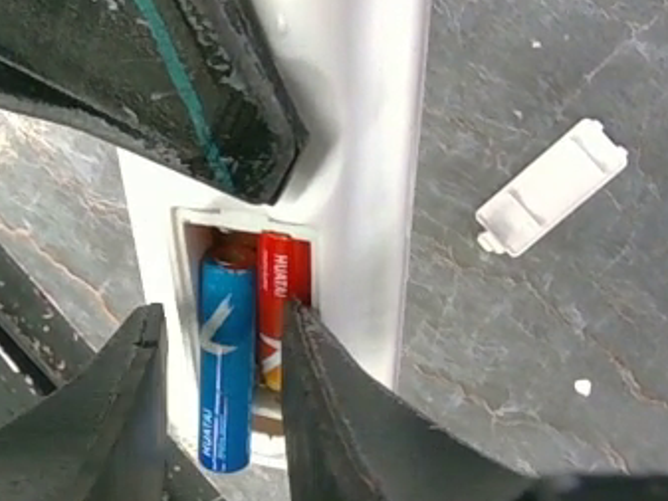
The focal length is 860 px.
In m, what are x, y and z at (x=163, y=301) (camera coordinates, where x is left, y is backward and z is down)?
(0.031, -0.151, 0.009)

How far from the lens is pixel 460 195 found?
1.119 ft

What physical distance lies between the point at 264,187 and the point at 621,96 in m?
0.245

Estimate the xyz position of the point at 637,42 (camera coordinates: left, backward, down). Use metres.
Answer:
(-0.109, -0.325, -0.076)

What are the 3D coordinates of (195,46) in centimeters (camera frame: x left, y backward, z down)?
(1.8, -10.5, -2.6)

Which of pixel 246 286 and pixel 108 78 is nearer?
pixel 108 78

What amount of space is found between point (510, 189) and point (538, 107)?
3.2 cm

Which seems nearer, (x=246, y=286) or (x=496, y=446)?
(x=246, y=286)

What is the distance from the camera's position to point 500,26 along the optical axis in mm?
326

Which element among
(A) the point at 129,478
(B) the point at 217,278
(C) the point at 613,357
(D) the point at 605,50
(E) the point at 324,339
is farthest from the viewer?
(C) the point at 613,357

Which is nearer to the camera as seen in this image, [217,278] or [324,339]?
[324,339]

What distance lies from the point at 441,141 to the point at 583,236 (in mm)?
66

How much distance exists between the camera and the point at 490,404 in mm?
361

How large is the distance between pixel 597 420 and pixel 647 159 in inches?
4.18

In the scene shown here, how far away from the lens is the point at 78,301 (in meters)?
0.360

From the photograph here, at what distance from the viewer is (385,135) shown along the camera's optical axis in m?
0.124

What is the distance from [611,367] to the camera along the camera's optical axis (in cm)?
35.4

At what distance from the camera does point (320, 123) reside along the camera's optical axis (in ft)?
0.393

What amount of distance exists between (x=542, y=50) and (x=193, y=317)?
220 mm

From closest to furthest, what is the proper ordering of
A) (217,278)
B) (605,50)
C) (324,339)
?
(324,339) < (217,278) < (605,50)

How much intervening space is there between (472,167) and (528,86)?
0.036 m

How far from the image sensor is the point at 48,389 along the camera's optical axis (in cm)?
37.0

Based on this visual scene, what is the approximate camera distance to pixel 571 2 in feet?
1.059
